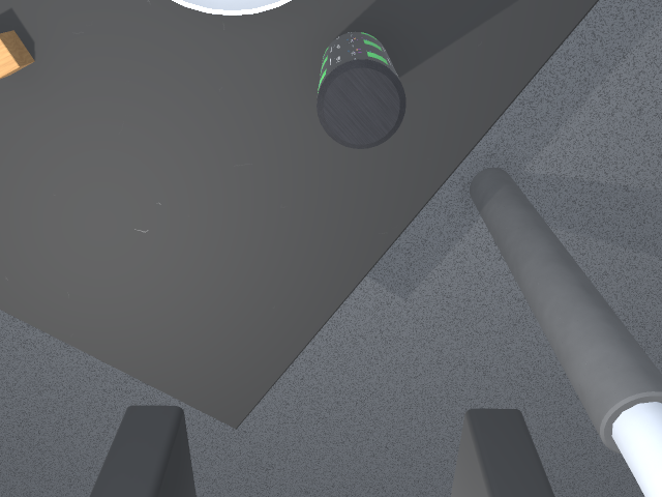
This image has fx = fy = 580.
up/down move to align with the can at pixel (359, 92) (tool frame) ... up by 6 millimeters
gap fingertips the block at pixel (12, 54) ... 442 millimeters
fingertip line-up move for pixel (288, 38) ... left by 32 millimeters, then up by 14 millimeters
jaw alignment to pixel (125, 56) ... left by 160 millimeters, then up by 1 millimeter
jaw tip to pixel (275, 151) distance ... 401 millimeters
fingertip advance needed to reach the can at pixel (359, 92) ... 259 millimeters
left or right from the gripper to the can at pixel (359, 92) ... right
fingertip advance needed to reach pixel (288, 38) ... 394 millimeters
